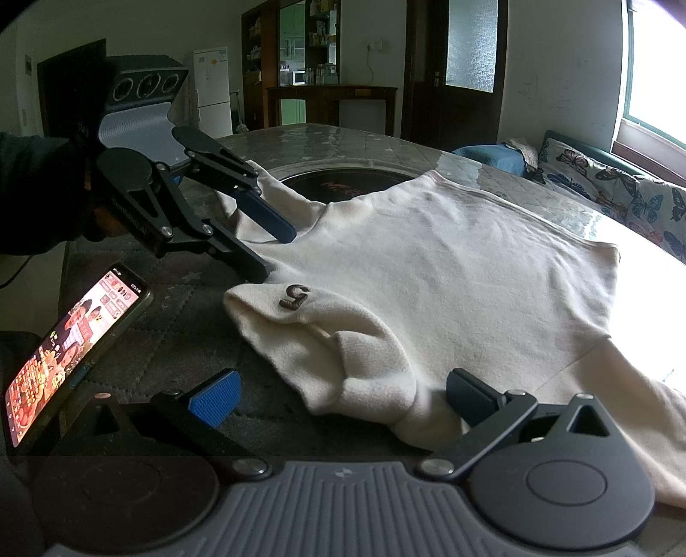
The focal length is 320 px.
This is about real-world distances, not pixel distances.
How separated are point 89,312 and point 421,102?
9.231 feet

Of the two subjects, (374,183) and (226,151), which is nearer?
(226,151)

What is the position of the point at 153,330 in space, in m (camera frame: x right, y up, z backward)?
(-0.126, -0.022, -0.186)

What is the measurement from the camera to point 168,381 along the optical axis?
15.6 centimetres

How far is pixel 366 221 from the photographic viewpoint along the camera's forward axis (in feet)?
1.008

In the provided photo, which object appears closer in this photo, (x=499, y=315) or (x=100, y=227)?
(x=499, y=315)

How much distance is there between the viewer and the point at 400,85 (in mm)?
2182

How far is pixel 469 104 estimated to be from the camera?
1.995 metres

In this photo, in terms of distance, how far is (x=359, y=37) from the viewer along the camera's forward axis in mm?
2196

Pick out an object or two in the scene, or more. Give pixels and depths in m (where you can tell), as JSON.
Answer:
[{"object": "white refrigerator", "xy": [212, 92], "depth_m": 3.337}, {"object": "lit smartphone", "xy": [69, 355]}]

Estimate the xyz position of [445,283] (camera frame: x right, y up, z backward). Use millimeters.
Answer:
(73, 9, -219)

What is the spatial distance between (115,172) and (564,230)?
17.06 inches

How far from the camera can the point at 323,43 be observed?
9.002 feet

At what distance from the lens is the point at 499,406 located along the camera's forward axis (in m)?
0.087

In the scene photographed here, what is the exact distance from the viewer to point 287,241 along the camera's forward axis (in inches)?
9.99

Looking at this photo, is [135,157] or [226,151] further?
[226,151]

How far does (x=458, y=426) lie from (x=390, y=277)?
126mm

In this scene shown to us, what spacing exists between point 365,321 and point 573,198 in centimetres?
159.7
